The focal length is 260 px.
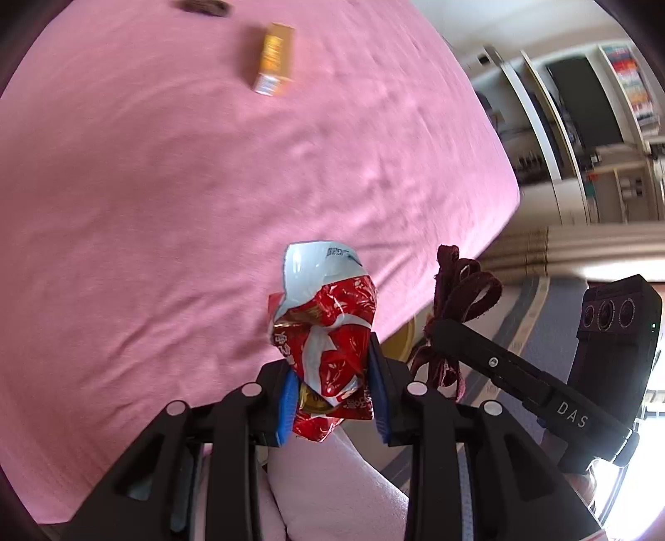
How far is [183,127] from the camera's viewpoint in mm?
200

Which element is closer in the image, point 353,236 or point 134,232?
point 134,232

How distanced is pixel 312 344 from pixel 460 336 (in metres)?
0.085

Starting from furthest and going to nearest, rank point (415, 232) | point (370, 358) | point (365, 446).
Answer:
point (365, 446)
point (415, 232)
point (370, 358)

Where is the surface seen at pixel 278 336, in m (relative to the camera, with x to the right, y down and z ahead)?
(-0.022, 0.022, 0.097)

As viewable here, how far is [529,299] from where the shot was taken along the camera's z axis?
836 mm

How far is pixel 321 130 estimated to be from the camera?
0.279 metres

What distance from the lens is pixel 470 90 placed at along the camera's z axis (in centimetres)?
50.1

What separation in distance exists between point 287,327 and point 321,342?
14 mm

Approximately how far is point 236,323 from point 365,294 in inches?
6.32

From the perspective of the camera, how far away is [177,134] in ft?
0.651

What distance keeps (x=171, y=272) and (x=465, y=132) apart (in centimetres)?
58.3

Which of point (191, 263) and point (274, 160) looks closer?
point (191, 263)

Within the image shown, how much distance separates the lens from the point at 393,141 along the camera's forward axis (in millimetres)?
334

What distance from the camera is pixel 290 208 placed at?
0.848 feet

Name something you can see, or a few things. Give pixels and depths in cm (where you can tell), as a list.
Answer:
- pink bed (166, 187): 19.7 cm
- small dark scrap (201, 6)
- orange carton (274, 58)

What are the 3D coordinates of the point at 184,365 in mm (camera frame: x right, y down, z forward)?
(-139, 79, 199)

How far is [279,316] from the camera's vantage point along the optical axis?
0.098 m
